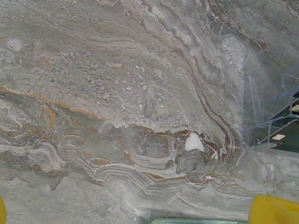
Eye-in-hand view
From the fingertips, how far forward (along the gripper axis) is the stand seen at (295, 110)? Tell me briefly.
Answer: Still 134 millimetres.
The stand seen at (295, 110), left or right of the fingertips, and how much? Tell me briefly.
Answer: Approximately 153 millimetres to the right.
